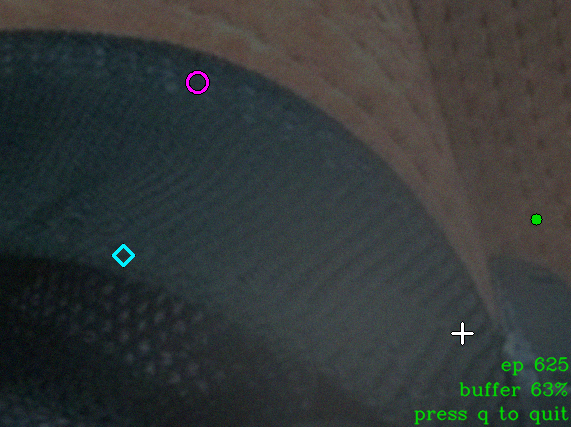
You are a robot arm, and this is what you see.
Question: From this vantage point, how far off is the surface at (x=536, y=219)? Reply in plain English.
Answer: The surface at (x=536, y=219) is at a depth of 0.139 m.

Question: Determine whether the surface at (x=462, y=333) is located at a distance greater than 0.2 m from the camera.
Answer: no

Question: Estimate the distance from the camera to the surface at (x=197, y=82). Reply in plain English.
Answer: From where the picture was taken, the surface at (x=197, y=82) is about 0.086 m away.

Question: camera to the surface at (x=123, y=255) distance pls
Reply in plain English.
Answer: The surface at (x=123, y=255) lies at roughly 0.077 m from the camera.

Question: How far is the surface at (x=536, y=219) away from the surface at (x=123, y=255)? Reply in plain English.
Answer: Measured in 3D, the distance from the surface at (x=536, y=219) to the surface at (x=123, y=255) is 0.087 m.

